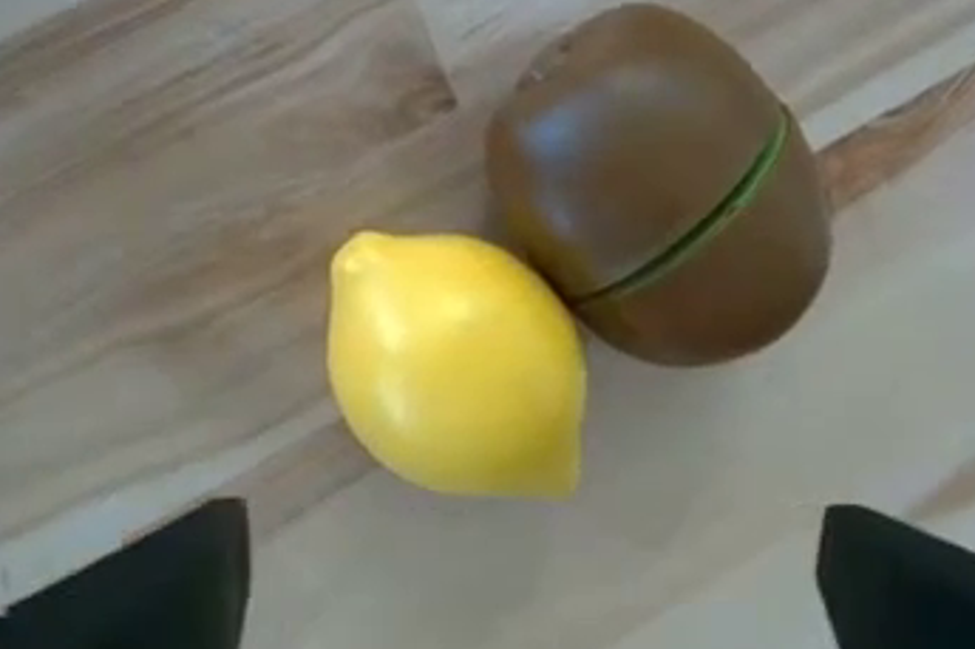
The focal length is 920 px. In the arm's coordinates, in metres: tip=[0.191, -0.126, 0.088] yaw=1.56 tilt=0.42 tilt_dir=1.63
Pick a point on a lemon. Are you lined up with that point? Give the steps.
Lemon: at (454, 361)
Going straight down, the gripper lands at: (392, 427)
Gap right in the image ≈ 0.009 m
Gap up in the image ≈ 0.011 m
Image right, in the arm's axes = (cos(yaw), sin(yaw)) = (cos(1.56), sin(1.56)) = (0.011, 1.000)
Image up, in the arm's axes = (-sin(yaw), cos(yaw)) = (-1.000, 0.011)
Move = gap right × image right + gap up × image up = 0.009 × (0.011, 1.000) + 0.011 × (-1.000, 0.011) = (-0.011, 0.009) m
Goal = tip + move = (0.191, -0.126) + (-0.011, 0.009) = (0.180, -0.117) m
Length of the move = √((-0.011)² + 0.009²) = 0.014 m
Lined up (within 0.02 m)? 0.014 < 0.02, so yes
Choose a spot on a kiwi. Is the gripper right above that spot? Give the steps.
Kiwi: at (661, 179)
Going straight down, the gripper lands at: (392, 427)
Gap right in the image ≈ 0.042 m
Gap up in the image ≈ 0.038 m
Image right, in the arm's axes = (cos(yaw), sin(yaw)) = (cos(1.56), sin(1.56)) = (0.011, 1.000)
Image up, in the arm's axes = (-sin(yaw), cos(yaw)) = (-1.000, 0.011)
Move = gap right × image right + gap up × image up = 0.042 × (0.011, 1.000) + 0.038 × (-1.000, 0.011) = (-0.038, 0.042) m
Goal = tip + move = (0.191, -0.126) + (-0.038, 0.042) = (0.153, -0.084) m
Length of the move = √((-0.038)² + 0.042²) = 0.057 m
Lined up (within 0.02 m)? 0.057 ≥ 0.02, so no
